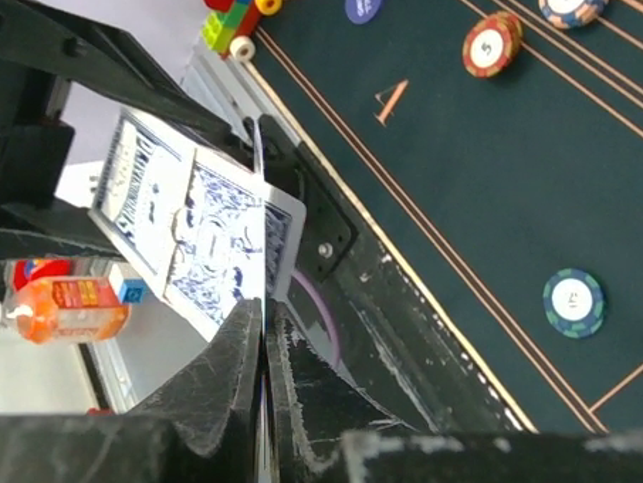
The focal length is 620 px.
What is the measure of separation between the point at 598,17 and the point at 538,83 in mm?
54

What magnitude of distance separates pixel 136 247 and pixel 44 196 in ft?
0.252

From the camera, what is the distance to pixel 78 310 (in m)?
0.856

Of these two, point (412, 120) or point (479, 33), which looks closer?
point (479, 33)

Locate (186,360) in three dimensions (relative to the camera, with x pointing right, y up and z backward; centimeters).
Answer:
(-18.2, -15.8, -81.2)

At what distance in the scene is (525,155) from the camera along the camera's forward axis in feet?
1.489

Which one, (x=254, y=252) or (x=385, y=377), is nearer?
(x=254, y=252)

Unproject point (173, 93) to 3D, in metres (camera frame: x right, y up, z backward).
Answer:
(-0.070, 0.070, -0.283)

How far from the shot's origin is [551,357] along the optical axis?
1.435 feet

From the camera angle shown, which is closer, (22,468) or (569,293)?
(22,468)

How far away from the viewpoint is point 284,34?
26.29 inches

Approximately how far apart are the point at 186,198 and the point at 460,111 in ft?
1.039

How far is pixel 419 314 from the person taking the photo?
1.714ft

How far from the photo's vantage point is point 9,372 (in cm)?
258.2

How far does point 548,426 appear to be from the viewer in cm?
43.8

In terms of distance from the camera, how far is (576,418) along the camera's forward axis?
0.423 m

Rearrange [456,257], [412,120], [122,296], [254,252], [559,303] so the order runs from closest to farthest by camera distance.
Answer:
[254,252], [559,303], [456,257], [412,120], [122,296]

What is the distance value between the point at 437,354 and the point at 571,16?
26.5cm

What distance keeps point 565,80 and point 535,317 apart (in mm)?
164

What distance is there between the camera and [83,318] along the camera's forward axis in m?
0.871

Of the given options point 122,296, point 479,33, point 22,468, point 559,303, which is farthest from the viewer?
point 122,296

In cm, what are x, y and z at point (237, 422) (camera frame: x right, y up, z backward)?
(-1.1, -2.3, -7.7)

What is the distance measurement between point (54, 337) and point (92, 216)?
640mm
